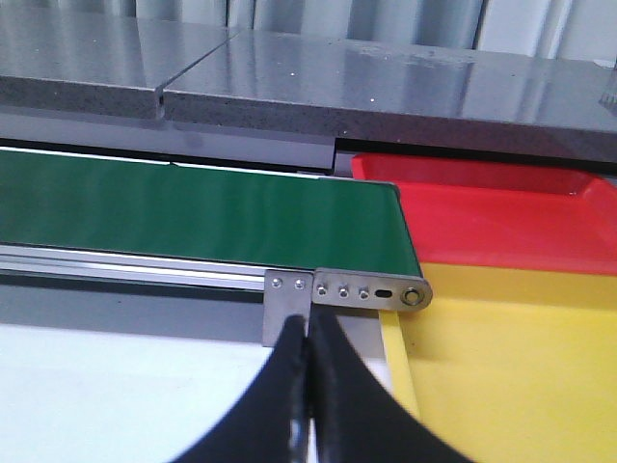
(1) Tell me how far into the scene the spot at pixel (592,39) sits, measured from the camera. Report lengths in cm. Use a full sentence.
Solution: Relative to the camera, the spot at pixel (592,39) sits at a depth of 110.5 cm.
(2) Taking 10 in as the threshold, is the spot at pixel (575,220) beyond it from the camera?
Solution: yes
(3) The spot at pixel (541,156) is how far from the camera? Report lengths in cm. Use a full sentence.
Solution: The spot at pixel (541,156) sits 59.8 cm from the camera.
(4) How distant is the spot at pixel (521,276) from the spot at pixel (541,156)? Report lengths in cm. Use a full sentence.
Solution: The direct distance between the spot at pixel (541,156) and the spot at pixel (521,276) works out to 25.8 cm.
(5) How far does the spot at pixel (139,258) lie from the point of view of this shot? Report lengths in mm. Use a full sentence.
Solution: From the viewpoint of this photo, the spot at pixel (139,258) is 321 mm away.
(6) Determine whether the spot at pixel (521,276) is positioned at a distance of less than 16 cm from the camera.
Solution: no
